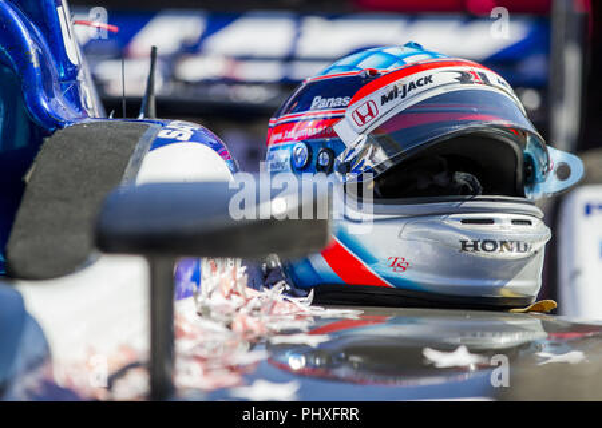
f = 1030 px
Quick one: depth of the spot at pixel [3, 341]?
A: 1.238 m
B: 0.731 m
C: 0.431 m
B: 0.731 m
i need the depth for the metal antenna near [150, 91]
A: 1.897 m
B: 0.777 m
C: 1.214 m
C: 1.214 m
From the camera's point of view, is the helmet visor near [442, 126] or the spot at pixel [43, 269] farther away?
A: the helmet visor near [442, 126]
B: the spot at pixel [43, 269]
A: the helmet visor near [442, 126]
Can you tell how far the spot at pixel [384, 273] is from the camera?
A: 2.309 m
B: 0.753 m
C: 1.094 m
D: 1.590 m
C: 1.094 m
